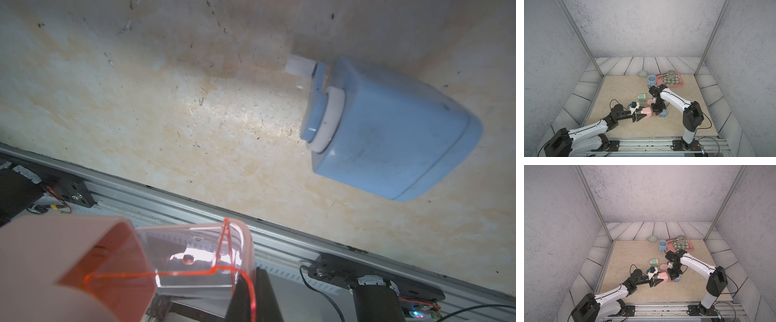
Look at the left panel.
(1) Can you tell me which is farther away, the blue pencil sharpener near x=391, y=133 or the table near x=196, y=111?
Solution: The table.
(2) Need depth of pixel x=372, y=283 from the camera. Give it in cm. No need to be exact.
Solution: Around 28 centimeters.
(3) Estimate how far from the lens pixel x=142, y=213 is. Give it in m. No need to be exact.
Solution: Around 0.32 meters.
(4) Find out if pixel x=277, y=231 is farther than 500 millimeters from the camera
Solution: No.
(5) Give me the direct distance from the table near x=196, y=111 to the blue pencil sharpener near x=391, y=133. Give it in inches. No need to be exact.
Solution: Around 7 inches.
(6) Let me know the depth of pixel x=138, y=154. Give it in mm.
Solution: Around 242 millimeters.
